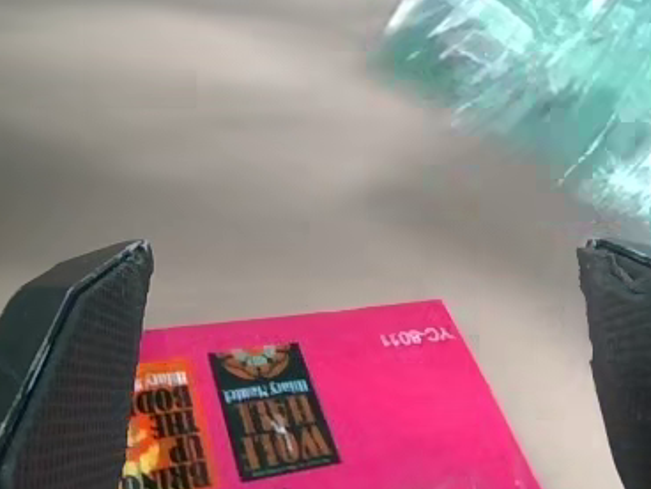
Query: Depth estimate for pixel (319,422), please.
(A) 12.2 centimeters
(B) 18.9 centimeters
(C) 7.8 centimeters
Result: B
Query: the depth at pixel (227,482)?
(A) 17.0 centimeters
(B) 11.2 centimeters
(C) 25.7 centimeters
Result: A
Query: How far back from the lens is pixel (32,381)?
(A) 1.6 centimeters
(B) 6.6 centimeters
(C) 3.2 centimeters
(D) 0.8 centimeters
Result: B
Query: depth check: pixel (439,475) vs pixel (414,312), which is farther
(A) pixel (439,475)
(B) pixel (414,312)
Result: B
